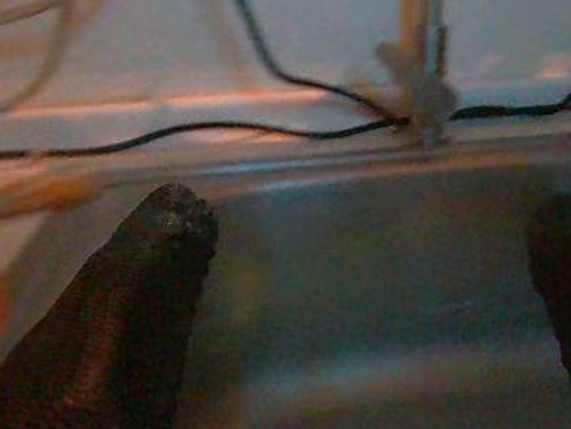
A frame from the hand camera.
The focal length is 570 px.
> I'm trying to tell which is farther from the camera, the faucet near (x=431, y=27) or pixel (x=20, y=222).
the faucet near (x=431, y=27)
